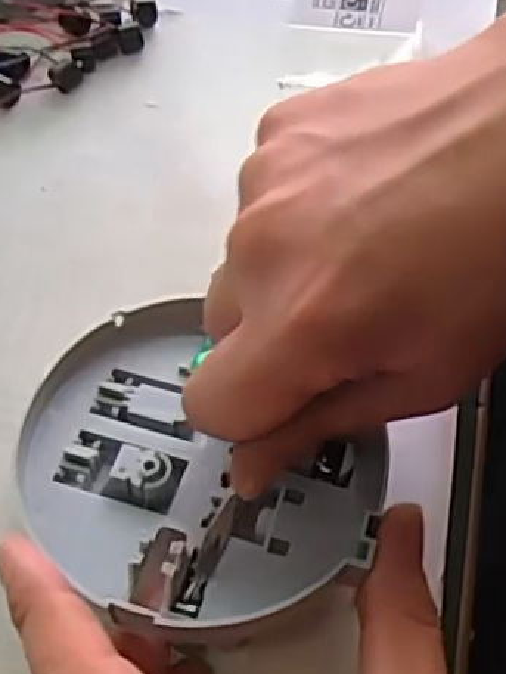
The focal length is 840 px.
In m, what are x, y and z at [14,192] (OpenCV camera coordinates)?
(-0.092, -0.056, 0.322)

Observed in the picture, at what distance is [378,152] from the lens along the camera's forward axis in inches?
7.77

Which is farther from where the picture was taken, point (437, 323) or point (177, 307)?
point (177, 307)

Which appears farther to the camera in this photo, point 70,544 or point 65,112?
point 65,112

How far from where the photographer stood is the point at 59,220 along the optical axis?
317 mm

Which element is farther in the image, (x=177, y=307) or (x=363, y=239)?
(x=177, y=307)

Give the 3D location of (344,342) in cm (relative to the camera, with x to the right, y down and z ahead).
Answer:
(2.1, 0.1, 19.4)

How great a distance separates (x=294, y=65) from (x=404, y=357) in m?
0.189

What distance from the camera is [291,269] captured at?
7.64 inches

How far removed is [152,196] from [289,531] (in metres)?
0.144

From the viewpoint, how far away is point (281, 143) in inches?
8.45

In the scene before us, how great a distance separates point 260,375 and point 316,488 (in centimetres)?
5.8

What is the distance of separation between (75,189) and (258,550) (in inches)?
6.34

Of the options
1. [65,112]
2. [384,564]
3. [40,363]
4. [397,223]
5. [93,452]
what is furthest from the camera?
[65,112]

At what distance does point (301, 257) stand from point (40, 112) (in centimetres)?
18.9

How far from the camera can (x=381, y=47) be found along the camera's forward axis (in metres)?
0.345

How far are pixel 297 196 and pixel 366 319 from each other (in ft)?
0.110

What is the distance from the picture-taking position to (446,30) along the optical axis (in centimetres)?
34.3

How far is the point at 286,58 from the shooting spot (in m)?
0.350

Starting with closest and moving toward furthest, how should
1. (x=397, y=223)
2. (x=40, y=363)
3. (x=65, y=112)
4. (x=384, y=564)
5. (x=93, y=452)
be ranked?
(x=397, y=223) < (x=384, y=564) < (x=93, y=452) < (x=40, y=363) < (x=65, y=112)

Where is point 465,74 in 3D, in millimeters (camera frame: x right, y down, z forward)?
(52, -65, 203)

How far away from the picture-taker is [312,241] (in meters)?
0.193

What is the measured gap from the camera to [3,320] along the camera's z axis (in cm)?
30.1
